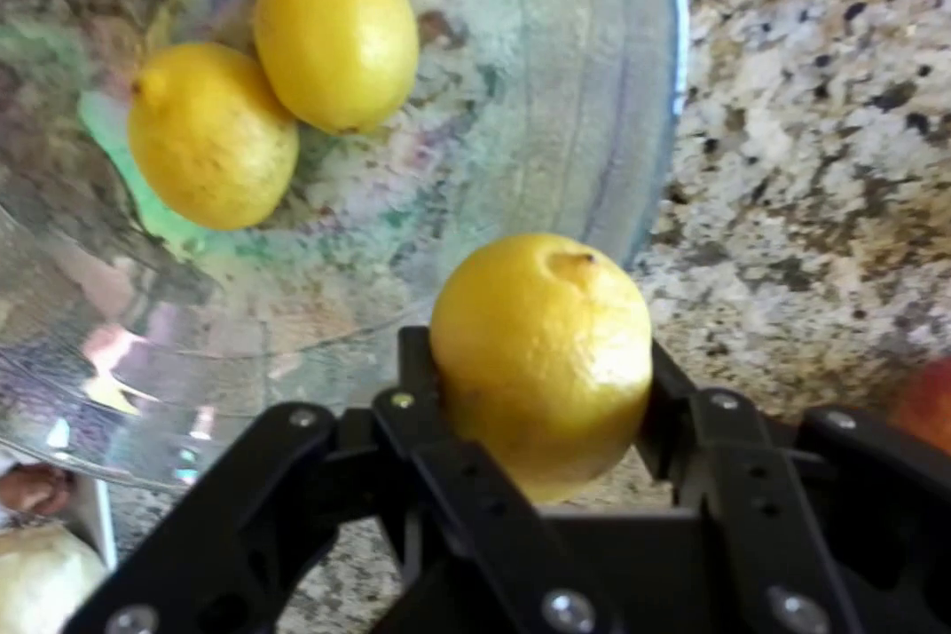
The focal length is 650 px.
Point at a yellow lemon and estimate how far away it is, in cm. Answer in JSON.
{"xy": [541, 341], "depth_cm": 12.9}
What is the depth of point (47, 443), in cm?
26.0
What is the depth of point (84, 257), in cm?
31.9
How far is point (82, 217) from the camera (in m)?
0.31
